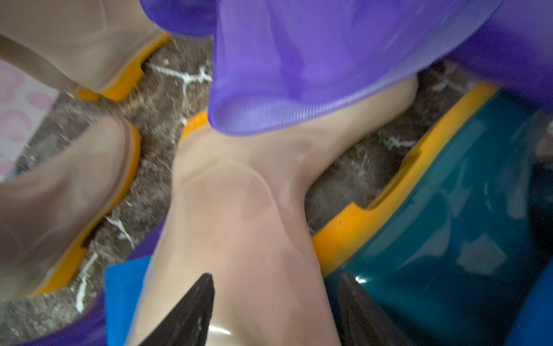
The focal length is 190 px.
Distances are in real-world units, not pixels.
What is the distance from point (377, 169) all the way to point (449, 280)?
0.348ft

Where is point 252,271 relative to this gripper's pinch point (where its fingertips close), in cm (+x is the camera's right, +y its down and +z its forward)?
(-1.3, 0.3, 2.0)

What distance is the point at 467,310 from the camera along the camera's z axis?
0.406ft

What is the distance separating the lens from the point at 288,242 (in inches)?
5.06

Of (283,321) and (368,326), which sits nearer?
(368,326)

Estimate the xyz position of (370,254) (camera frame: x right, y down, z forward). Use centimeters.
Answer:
(6.8, 5.4, 13.7)

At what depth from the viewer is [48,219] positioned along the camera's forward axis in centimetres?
22.3

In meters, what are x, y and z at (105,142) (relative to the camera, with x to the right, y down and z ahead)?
(-0.216, -0.037, 0.246)

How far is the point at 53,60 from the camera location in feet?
0.805

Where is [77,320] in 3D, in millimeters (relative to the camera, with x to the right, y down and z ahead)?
(-164, 114, 161)

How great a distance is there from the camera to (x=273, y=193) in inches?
5.81

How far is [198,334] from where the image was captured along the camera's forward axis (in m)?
0.080

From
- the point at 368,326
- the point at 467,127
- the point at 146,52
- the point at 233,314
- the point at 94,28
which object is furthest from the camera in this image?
the point at 146,52

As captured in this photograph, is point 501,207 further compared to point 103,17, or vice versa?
point 103,17

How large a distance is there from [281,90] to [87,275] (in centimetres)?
34.6

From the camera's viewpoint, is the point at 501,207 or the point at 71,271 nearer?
the point at 501,207

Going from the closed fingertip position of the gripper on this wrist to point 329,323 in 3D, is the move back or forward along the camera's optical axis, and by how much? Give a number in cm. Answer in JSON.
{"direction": "forward", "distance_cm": 1.8}

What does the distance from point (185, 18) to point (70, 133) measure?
10.73 inches

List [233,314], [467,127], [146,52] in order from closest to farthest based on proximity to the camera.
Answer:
[233,314] → [467,127] → [146,52]

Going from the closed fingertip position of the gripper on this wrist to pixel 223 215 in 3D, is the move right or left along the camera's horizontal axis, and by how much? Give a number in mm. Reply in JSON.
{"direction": "left", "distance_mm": 37}

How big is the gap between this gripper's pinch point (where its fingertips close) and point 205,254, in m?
0.054

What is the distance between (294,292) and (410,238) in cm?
8.6

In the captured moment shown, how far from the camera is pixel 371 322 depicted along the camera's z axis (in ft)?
0.214

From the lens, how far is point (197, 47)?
1.005ft

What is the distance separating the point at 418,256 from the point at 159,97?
0.364 m

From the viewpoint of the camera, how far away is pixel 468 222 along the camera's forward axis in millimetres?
125

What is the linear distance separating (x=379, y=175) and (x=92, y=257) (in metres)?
0.385
